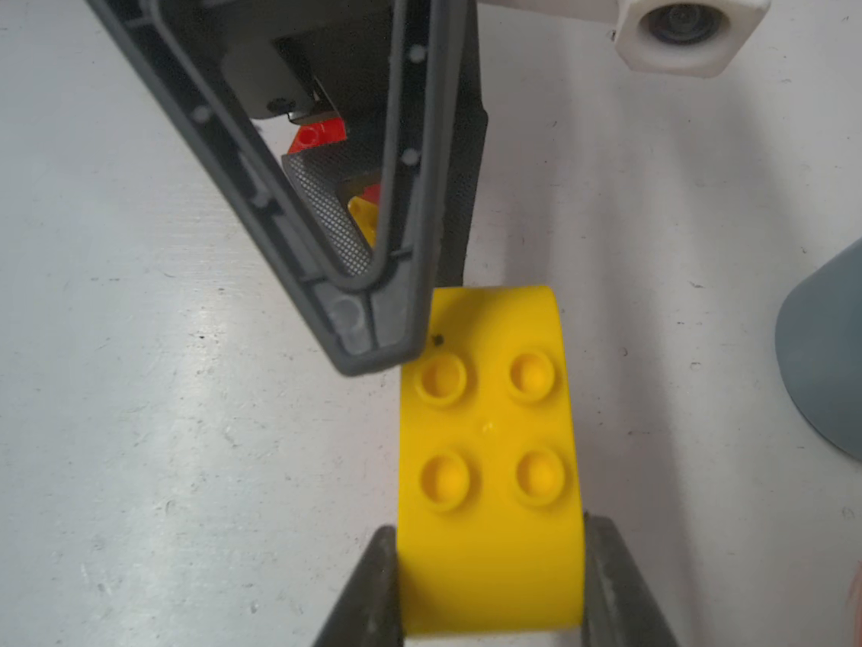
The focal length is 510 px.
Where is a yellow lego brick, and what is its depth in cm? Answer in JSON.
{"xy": [491, 523], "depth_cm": 8.4}
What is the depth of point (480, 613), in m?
0.083
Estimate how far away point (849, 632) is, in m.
0.173
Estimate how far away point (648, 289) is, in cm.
22.4
